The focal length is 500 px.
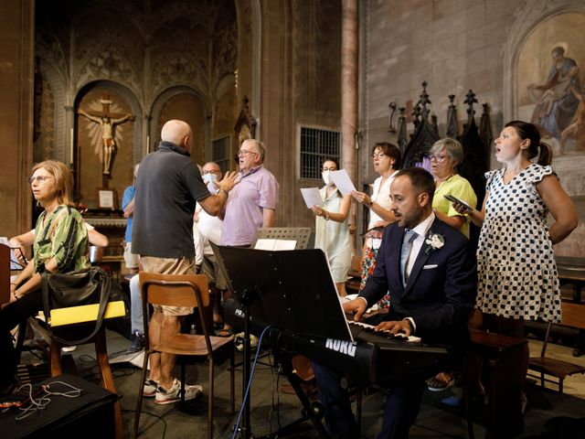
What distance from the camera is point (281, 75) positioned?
922 centimetres

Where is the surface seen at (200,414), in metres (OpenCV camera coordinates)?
(-0.58, 1.24, 3.18)

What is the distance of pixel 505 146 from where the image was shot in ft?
10.1

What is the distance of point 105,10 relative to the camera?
1288 cm

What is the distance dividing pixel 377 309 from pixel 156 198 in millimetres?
1602

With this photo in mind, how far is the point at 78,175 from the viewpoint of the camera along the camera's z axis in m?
12.4

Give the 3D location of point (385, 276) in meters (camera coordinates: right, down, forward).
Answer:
(0.49, 0.30, 2.65)

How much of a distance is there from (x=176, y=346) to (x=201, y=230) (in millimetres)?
2248

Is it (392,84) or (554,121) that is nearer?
(554,121)

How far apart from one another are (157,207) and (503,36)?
6.28 m

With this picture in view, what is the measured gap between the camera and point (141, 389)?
2795 mm

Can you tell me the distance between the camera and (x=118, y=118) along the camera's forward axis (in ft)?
42.3

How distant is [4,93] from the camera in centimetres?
692

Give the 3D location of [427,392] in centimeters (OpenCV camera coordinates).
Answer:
(97, 125, 361)

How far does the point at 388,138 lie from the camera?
9242mm

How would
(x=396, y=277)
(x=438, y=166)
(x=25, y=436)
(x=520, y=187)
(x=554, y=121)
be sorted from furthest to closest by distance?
(x=554, y=121), (x=438, y=166), (x=520, y=187), (x=396, y=277), (x=25, y=436)

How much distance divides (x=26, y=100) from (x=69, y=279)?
17.8 ft

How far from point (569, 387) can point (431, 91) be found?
18.5 feet

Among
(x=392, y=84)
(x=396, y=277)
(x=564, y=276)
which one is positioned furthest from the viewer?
(x=392, y=84)

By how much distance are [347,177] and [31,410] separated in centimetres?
273

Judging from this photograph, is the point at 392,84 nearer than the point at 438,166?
No

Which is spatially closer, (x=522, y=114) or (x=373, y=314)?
(x=373, y=314)

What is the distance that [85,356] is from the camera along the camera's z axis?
4.61m
